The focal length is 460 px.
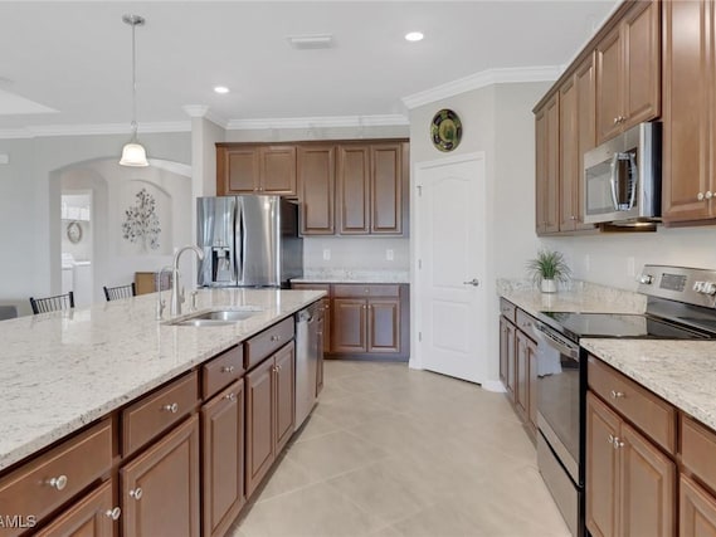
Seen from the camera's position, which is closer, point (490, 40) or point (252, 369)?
point (252, 369)

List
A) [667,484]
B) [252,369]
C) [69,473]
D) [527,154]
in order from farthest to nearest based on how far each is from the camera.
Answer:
[527,154] → [252,369] → [667,484] → [69,473]

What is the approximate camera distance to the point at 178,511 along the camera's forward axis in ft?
4.76

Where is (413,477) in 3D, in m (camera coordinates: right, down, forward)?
(0.30, 1.13, 2.52)

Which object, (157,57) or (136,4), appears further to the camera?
(157,57)

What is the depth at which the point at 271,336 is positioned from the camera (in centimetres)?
238

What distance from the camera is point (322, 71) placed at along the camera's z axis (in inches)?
153

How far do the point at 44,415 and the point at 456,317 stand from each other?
12.0ft

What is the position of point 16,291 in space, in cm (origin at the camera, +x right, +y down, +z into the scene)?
(-428, 28, 578)

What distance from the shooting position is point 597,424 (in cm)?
177

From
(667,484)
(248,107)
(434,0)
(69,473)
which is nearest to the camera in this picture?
(69,473)

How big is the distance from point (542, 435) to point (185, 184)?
771 cm

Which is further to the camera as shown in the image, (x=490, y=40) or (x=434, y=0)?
(x=490, y=40)

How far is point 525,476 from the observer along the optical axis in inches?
99.6

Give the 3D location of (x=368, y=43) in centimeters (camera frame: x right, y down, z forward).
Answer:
(7, -163, 337)

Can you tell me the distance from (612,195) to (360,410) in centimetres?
227

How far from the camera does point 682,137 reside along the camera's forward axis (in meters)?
1.78

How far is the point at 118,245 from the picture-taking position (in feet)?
27.5

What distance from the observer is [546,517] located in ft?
7.05

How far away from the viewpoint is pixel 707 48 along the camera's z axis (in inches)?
63.6

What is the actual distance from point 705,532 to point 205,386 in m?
1.49

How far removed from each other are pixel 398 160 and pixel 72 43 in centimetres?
308

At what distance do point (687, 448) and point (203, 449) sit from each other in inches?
57.8
